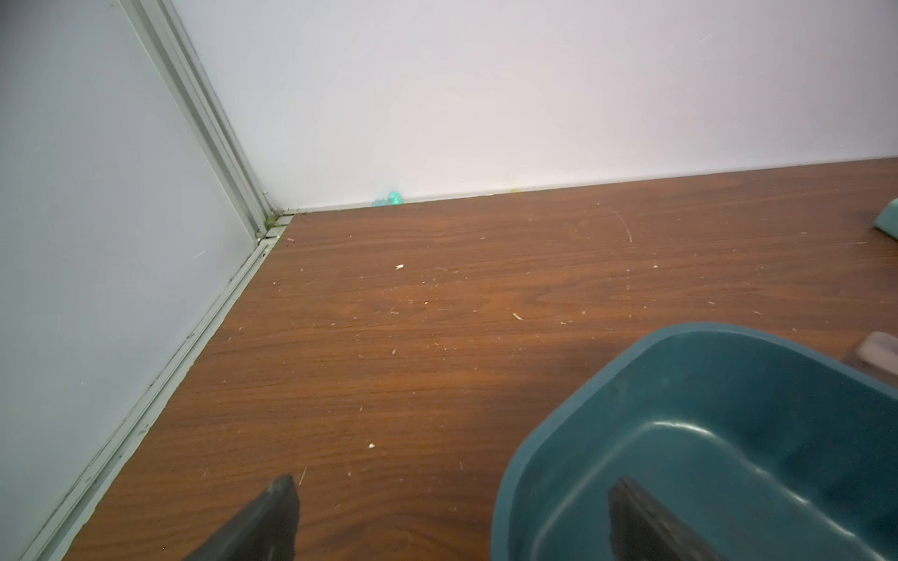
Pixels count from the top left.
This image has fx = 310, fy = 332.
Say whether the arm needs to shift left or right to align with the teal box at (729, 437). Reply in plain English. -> Should be right.
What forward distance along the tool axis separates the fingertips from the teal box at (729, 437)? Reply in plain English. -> Approx. 2.2 inches.
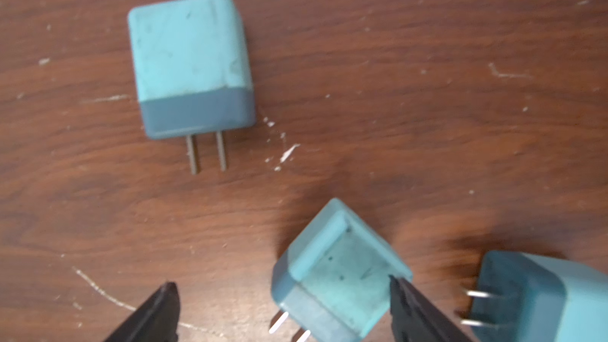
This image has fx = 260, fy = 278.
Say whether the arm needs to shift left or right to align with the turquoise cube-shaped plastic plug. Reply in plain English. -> Should be right.
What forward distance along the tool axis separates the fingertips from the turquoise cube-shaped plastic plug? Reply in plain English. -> Approx. 0.3 inches.
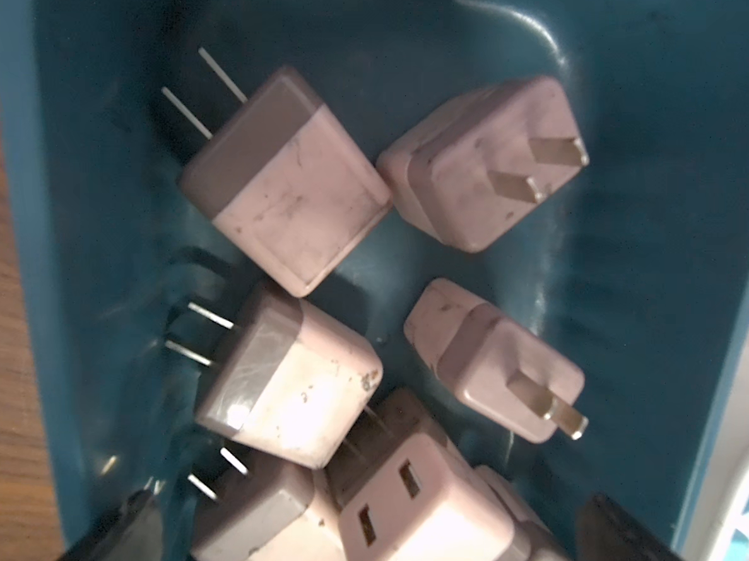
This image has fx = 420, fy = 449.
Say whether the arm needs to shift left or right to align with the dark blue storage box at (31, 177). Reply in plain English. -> Should be left.
